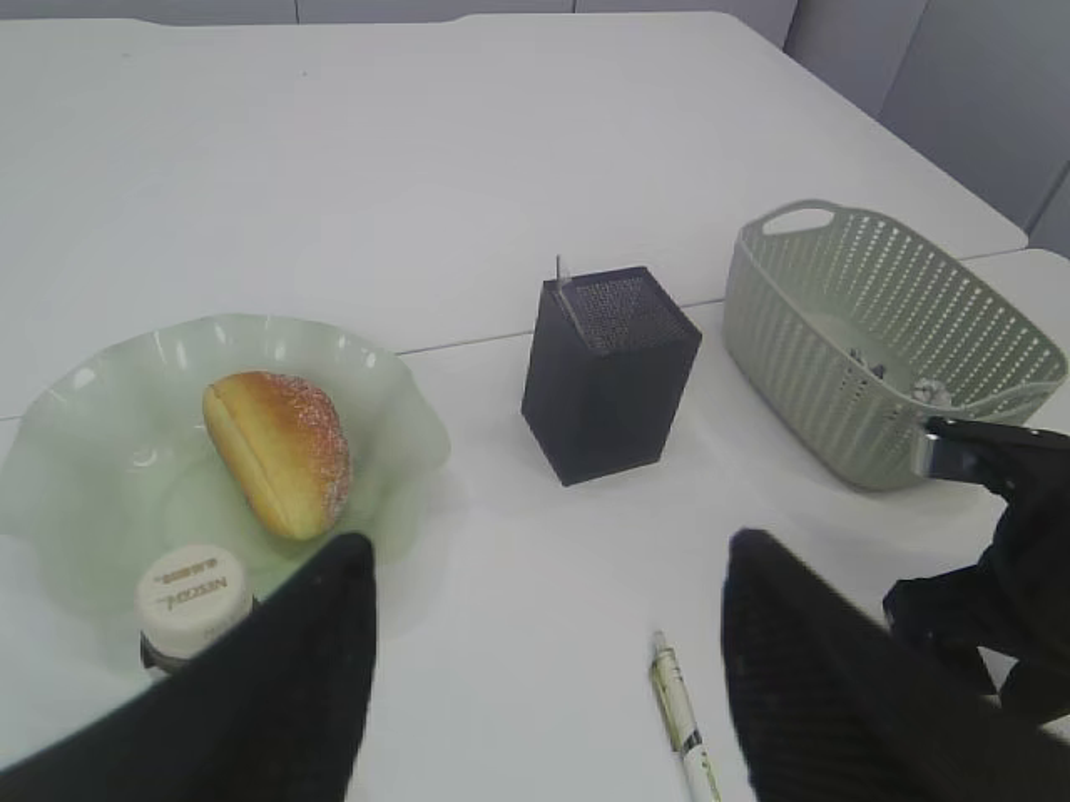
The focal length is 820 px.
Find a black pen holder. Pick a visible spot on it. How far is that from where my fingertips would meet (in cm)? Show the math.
Where the fingertips would meet: at (552, 588), depth ≈ 12.0 cm
Black pen holder: at (614, 346), depth ≈ 44.7 cm
Forward = object depth - fingertip depth = 44.7 - 12.0 = 32.7 cm
Right of the fingertips ≈ 4.0 cm
Down from the fingertips ≈ -4.6 cm
Total distance = sqrt(forward^2 + right^2 + down^2) = sqrt(32.7^2 + 4.0^2 + (-4.6)^2) = 33.3 cm
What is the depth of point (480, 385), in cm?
57.1
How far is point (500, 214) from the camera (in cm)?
73.6
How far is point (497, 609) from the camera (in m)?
0.44
